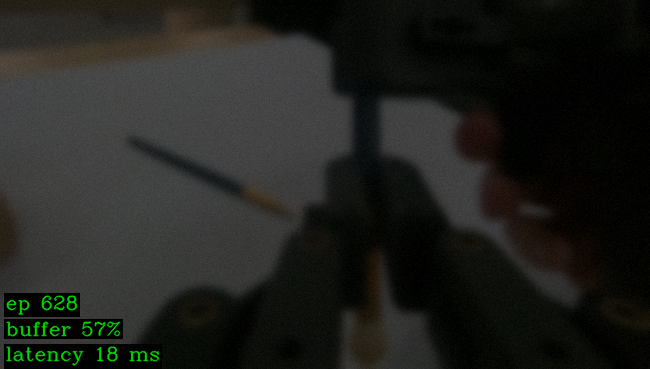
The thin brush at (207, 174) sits 275 mm from the camera.
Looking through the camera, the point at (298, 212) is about 274 mm away.
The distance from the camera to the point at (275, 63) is 476 mm.
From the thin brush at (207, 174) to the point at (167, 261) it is 80 mm.
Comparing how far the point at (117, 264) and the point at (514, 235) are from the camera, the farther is the point at (117, 264).
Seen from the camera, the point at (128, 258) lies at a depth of 213 mm.
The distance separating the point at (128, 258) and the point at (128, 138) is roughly 120 mm.
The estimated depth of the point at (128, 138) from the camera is 290 mm.
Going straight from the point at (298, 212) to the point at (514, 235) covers 158 mm.
